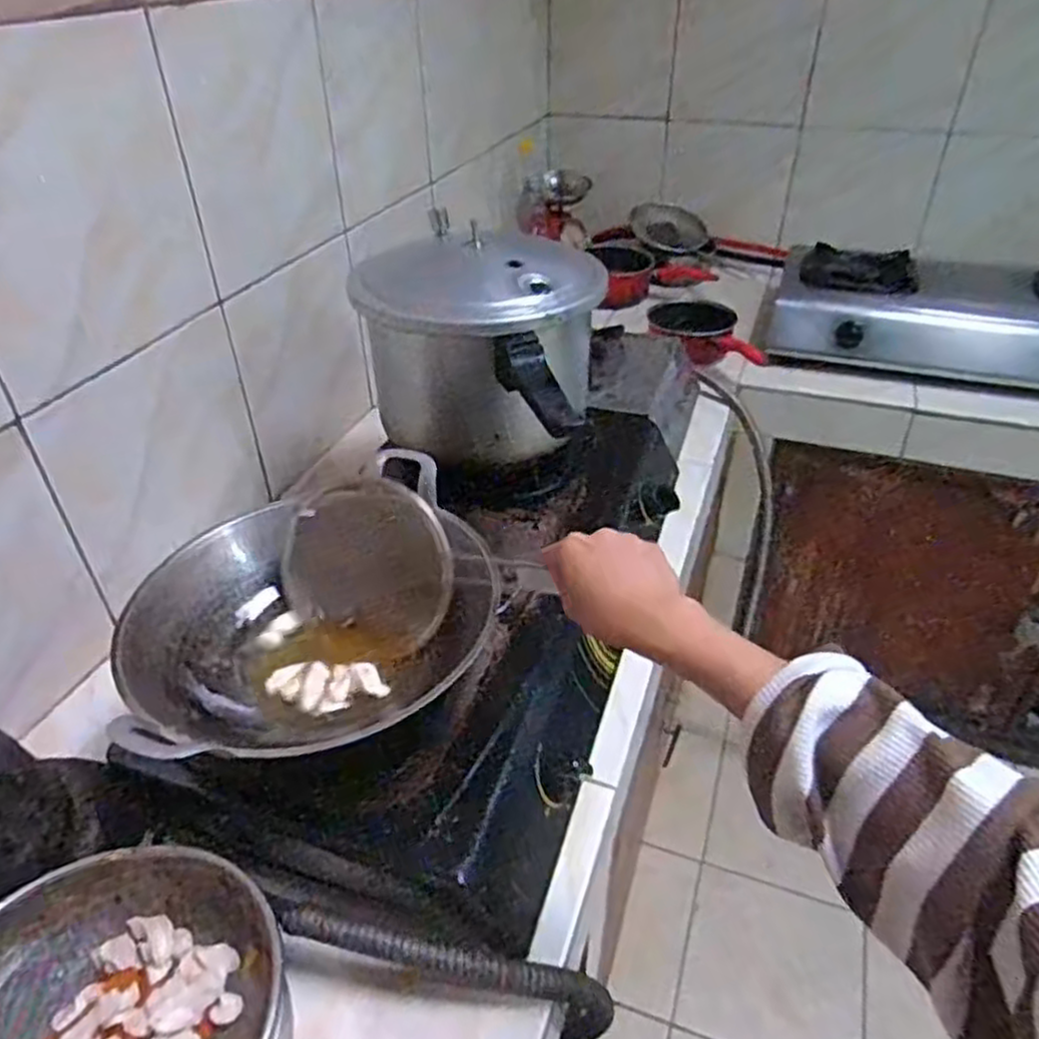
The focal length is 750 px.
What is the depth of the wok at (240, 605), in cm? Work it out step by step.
Opposite edges: (111, 742), (496, 570)
Actual span: about 35.5 cm
Apparent span = sqrt((496 - 111)^2 + (742 - 570)^2) = 422 px
Depth = focal length * actual span / apparent span = 750 * 35.5 / 422 = 63.1 cm
